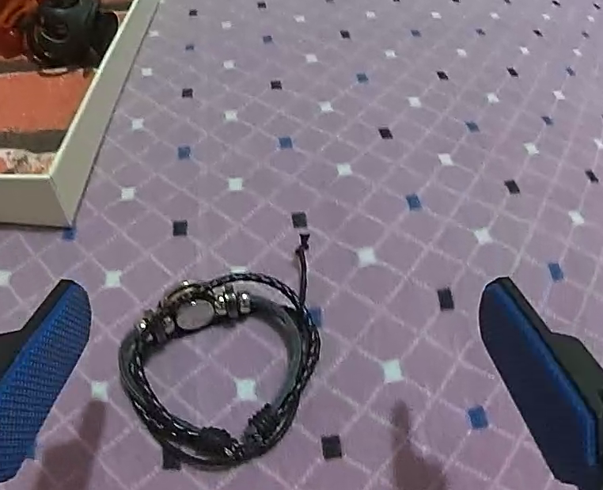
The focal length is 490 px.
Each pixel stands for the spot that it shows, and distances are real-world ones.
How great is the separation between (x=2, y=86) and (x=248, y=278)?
0.23 meters

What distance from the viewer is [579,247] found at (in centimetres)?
20.4

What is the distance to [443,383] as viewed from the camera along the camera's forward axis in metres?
0.17

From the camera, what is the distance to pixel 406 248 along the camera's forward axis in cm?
20.7

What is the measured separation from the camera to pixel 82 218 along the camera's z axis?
214 millimetres

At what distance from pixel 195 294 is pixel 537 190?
0.17 meters

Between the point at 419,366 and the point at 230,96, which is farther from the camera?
the point at 230,96

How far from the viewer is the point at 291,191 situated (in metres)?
0.23

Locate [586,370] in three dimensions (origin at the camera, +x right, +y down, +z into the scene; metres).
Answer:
(0.052, 0.026, 0.078)

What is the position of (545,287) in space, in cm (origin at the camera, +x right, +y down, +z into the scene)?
(10.4, 2.2, 19.2)

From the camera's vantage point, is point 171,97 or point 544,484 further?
point 171,97

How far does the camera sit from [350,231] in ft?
0.70

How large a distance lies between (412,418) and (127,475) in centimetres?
9.9

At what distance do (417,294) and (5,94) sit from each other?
27.3cm

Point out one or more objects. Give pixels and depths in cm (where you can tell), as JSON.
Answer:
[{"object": "black braided cord bracelet", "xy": [221, 362]}, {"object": "purple bedspread", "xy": [439, 58], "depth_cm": 29.8}]

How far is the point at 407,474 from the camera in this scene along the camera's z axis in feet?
0.49

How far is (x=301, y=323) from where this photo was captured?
0.18 meters

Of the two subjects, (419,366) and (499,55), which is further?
(499,55)
